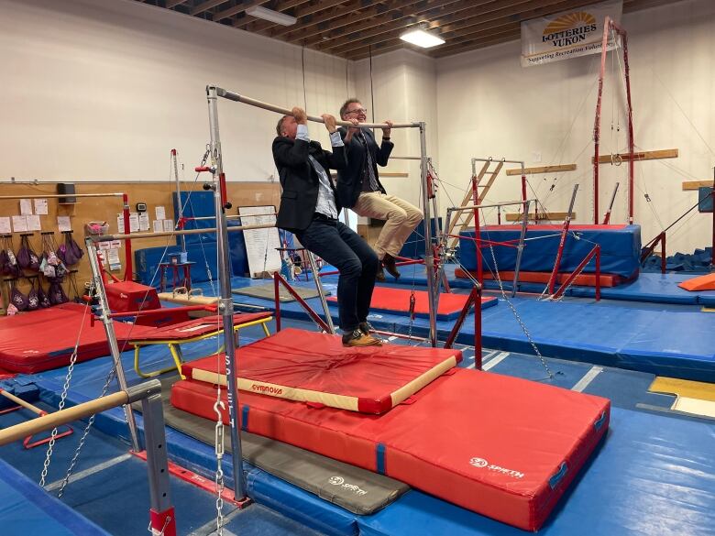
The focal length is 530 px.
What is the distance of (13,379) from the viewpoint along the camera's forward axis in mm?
4480

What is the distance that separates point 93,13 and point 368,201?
6.52m

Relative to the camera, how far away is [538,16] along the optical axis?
10.2m

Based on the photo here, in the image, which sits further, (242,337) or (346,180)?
(242,337)

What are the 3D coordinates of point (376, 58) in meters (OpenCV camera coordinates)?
(0.44, -4.89, 12.32)

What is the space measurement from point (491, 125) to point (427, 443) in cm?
1081

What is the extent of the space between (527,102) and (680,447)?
33.2 ft

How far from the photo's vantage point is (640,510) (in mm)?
2168

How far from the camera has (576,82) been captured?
10797 mm

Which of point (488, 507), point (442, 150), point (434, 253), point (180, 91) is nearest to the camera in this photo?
point (488, 507)

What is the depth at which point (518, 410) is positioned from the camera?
283 centimetres

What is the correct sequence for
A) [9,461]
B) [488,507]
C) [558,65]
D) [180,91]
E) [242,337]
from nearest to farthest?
[488,507] → [9,461] → [242,337] → [180,91] → [558,65]

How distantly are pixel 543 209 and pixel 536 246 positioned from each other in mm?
3857

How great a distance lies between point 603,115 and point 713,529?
10035mm

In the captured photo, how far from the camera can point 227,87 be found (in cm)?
1015

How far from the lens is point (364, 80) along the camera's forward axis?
41.2 feet

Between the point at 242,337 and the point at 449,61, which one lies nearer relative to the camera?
the point at 242,337

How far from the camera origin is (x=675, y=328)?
16.5ft

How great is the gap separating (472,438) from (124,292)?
4352 mm

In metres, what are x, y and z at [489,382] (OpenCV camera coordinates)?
(0.81, 0.70, 3.25)

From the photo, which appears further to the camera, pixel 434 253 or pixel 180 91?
pixel 180 91

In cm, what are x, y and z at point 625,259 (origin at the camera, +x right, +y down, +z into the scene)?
(371, -11, 732)

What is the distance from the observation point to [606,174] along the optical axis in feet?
34.8
